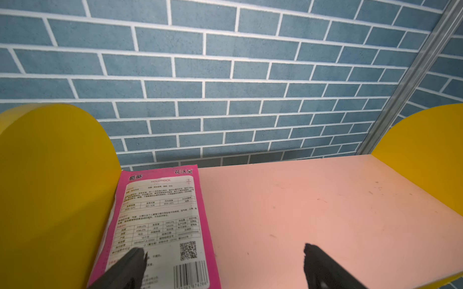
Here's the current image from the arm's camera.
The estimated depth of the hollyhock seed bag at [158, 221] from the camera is 185 mm.
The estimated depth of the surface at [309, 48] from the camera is 412 mm.
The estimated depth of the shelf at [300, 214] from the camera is 228 mm.
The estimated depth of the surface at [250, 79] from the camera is 401 mm.
